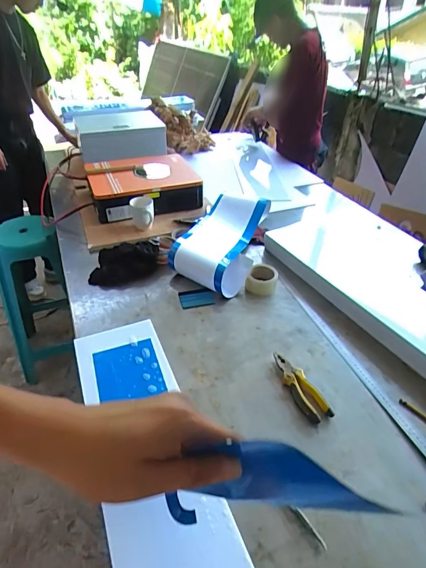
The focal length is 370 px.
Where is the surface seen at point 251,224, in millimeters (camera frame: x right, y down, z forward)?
(139, -215, 1325)

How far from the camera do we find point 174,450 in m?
0.241

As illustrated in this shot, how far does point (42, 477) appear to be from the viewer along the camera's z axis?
4.453 ft

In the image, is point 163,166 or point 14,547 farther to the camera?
point 163,166

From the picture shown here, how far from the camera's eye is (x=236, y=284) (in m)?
1.083

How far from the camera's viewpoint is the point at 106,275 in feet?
3.721

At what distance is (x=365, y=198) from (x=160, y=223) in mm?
1467

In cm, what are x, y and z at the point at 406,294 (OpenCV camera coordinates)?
(108.7, 5.7, 205.8)

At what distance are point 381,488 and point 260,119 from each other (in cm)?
185.0

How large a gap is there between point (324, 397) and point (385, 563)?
291 mm

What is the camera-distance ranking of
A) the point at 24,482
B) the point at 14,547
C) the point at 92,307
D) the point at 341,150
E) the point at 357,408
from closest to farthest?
the point at 357,408, the point at 92,307, the point at 14,547, the point at 24,482, the point at 341,150

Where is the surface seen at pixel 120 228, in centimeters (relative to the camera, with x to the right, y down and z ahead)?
(-33.9, -20.4, 134.0)

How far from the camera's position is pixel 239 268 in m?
1.085

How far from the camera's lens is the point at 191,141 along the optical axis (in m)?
1.975

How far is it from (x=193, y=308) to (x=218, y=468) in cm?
79.6

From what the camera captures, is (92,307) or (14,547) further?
(14,547)

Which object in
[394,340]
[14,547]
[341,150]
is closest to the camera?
[394,340]

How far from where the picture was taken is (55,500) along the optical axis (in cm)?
130.5

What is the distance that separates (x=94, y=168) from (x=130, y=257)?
51.4cm

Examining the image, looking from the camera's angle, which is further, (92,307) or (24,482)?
(24,482)

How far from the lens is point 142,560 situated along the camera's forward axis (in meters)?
0.580

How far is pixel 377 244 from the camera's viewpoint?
84.03 inches

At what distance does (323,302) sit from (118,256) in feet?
2.099
